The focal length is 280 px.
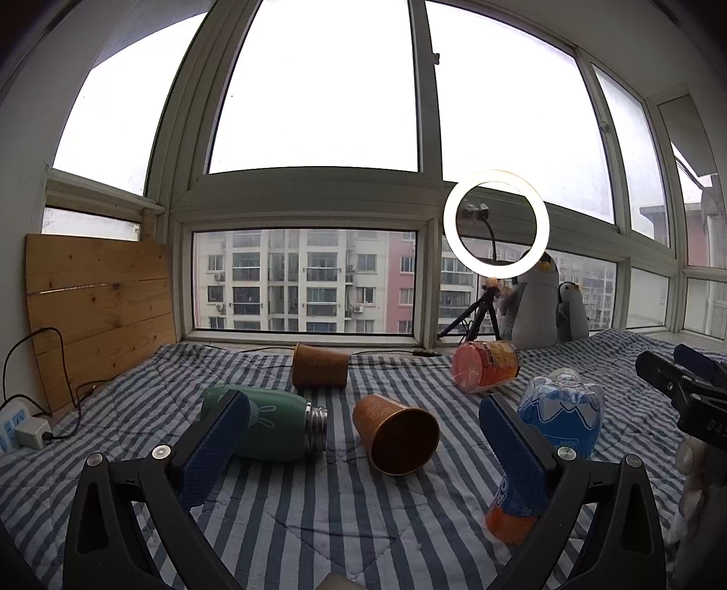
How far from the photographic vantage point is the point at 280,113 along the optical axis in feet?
2.020

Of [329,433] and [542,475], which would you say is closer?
[542,475]

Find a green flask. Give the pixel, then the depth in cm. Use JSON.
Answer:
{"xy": [268, 424], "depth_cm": 22.7}

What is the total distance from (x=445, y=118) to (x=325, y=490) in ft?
3.009

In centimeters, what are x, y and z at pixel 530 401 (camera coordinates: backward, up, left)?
(-14.5, -5.7, -10.3)

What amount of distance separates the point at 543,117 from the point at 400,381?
3.494 ft

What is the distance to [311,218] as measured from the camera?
0.663 meters

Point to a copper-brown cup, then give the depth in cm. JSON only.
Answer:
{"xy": [394, 440], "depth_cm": 26.9}

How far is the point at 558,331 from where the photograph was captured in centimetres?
70.2

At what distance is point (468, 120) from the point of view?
683mm

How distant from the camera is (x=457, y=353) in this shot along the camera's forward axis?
44.6cm

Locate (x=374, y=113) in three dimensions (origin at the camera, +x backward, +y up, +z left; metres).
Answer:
(-0.638, 0.542, -0.028)

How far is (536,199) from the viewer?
0.484m

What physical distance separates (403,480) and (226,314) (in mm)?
676

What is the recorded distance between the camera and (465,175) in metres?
0.709

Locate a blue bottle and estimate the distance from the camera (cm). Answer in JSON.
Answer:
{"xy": [562, 415], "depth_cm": 12.5}

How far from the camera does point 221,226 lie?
65.8 centimetres

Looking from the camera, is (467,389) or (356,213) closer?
(467,389)

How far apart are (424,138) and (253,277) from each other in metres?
0.603

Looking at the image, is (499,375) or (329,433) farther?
(499,375)
